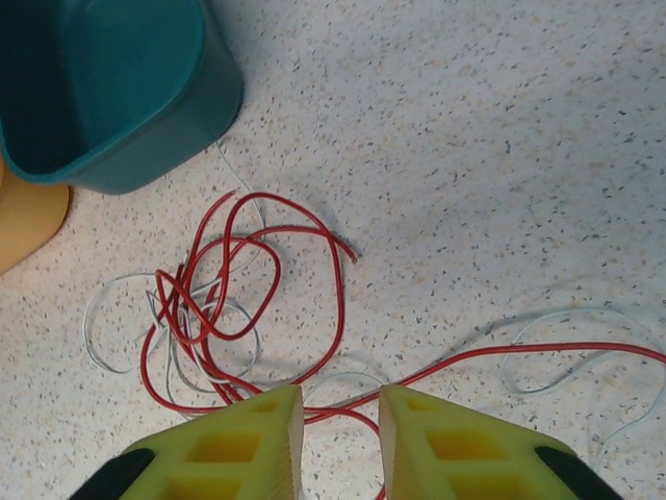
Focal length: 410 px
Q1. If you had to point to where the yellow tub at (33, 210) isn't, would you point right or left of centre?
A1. Right

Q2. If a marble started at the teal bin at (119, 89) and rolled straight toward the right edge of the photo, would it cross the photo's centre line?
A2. Yes

